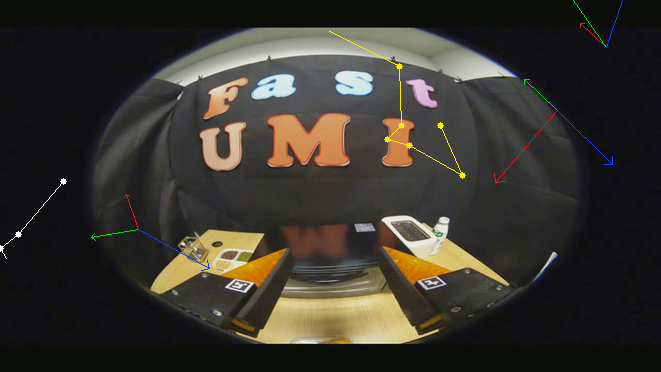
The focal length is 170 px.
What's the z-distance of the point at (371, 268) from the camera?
The point at (371, 268) lies at roughly 28.0 cm from the camera.
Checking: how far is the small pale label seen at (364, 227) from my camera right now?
The distance from the camera to the small pale label seen at (364, 227) comes out to 44.9 cm.
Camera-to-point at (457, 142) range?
The distance from the camera to the point at (457, 142) comes out to 72.3 cm.
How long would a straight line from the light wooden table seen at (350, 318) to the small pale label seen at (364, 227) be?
Measured point to point, the light wooden table seen at (350, 318) and the small pale label seen at (364, 227) are 28.8 cm apart.
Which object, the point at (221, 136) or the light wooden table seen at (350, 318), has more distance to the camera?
Between the point at (221, 136) and the light wooden table seen at (350, 318), the more distant from the lens is the point at (221, 136).
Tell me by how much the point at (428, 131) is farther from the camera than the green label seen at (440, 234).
Along the optical axis, the point at (428, 131) lies beyond the green label seen at (440, 234) by 23.5 cm.
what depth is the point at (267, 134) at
The point at (267, 134) has a depth from the camera of 67.8 cm.
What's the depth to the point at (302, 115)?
The estimated depth of the point at (302, 115) from the camera is 66.4 cm.
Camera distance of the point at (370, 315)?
Along the camera's viewing axis, the point at (370, 315) is 30.7 cm out.
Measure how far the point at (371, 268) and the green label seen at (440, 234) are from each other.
Going straight from the point at (371, 268) to the green label seen at (440, 234) covers 34.6 cm.
